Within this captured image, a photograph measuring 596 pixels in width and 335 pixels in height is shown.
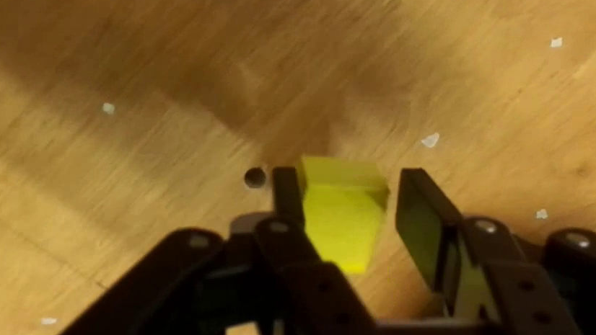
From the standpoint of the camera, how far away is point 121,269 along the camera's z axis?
22.1cm

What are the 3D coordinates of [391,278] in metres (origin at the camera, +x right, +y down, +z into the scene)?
(0.043, 0.052, 0.253)

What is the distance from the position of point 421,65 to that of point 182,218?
11.5 cm

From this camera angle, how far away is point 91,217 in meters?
0.209

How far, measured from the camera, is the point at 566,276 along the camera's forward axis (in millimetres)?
121

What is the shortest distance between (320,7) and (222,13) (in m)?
0.036

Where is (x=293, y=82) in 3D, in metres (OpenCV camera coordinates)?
(-0.002, -0.033, 0.205)

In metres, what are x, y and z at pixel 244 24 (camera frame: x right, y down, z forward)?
(-0.020, -0.052, 0.192)

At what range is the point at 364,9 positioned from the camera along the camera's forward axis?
0.199 m

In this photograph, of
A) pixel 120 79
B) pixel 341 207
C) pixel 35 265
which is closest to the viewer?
pixel 341 207

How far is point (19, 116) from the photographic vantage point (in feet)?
0.616

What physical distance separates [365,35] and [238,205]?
8.5 centimetres

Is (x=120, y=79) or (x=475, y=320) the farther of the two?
(x=120, y=79)

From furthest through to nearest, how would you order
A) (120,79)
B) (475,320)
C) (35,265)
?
(35,265) → (120,79) → (475,320)

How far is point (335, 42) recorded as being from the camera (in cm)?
20.2

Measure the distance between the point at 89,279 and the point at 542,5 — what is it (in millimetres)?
215

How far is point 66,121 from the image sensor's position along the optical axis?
0.630 ft

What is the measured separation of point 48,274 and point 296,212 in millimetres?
133

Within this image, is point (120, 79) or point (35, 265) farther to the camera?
point (35, 265)

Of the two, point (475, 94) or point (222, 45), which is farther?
point (475, 94)

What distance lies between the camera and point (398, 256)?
0.815 ft

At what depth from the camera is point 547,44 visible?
0.221m

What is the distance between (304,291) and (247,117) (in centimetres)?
12.1
